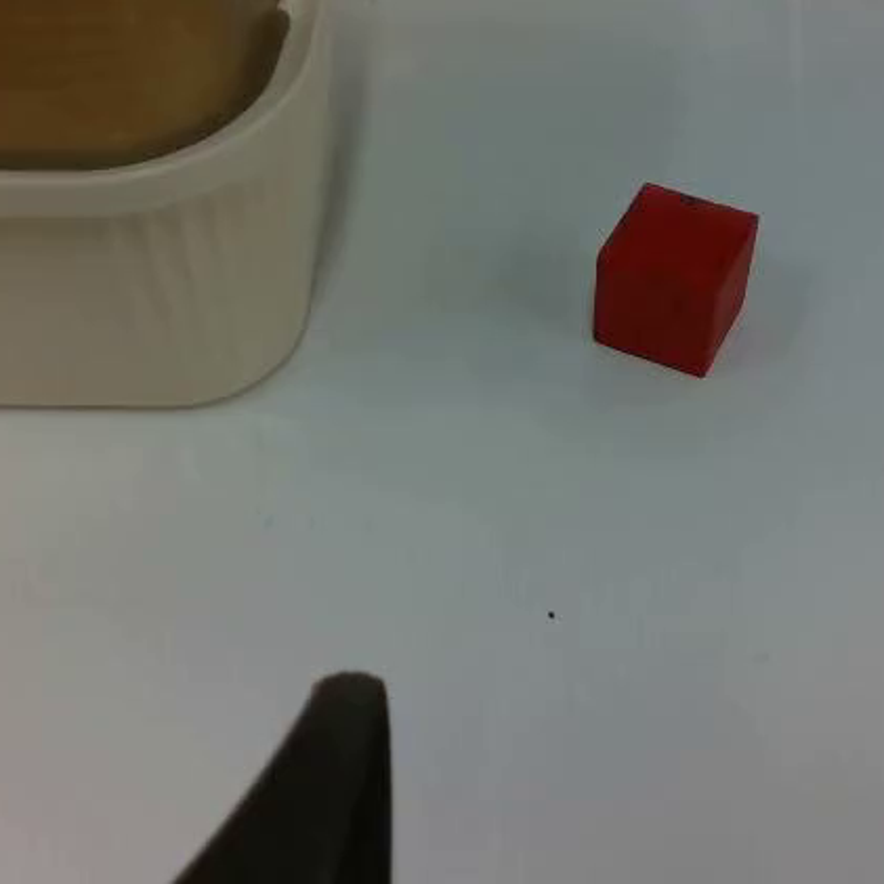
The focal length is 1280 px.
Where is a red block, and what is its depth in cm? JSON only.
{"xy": [677, 278], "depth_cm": 48.7}
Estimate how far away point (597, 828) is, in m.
0.40
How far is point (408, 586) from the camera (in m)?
0.46
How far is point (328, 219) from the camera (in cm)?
59.0
